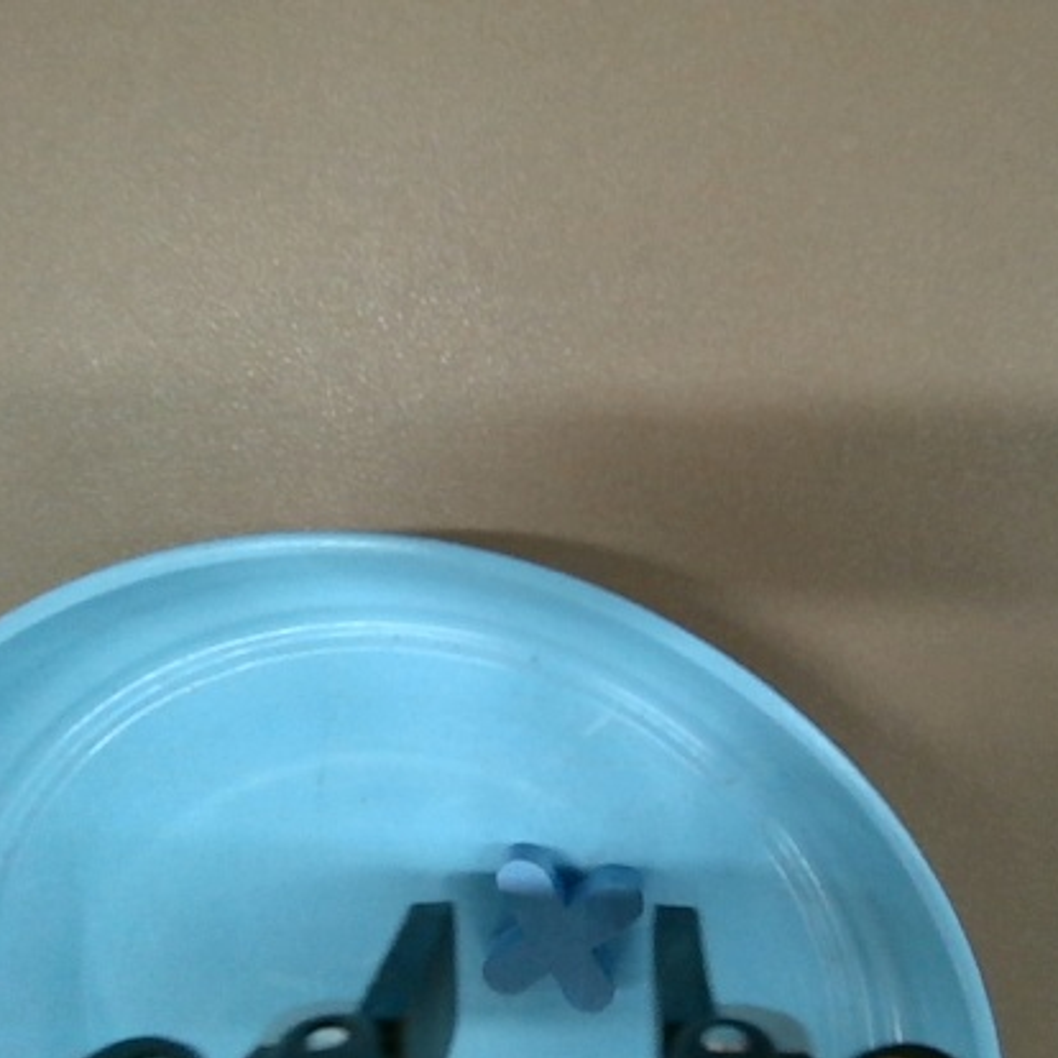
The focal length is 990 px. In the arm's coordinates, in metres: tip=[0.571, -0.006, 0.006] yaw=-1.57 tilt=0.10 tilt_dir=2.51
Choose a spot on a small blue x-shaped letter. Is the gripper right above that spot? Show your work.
Small blue x-shaped letter: pixel (560, 926)
Spot straight below the gripper: (549, 996)
Offset right in the image ≈ 0.002 m
Offset up in the image ≈ 0.013 m
Image right, in the arm's axes = (cos(yaw), sin(yaw)) = (cos(-1.57), sin(-1.57)) = (0.001, -1.000)
Image up, in the arm's axes = (-sin(yaw), cos(yaw)) = (1.000, 0.001)
Move = offset right · image right + offset up · image up = 0.002 · (0.001, -1.000) + 0.013 · (1.000, 0.001) = (0.013, -0.002) m
New position = tip + move = (0.571, -0.006) + (0.013, -0.002) = (0.584, -0.008) m
Length of the move = √(0.013² + (-0.002)²) = 0.013 m
Lined up (within 0.02 m)? 0.013 < 0.02, so yes
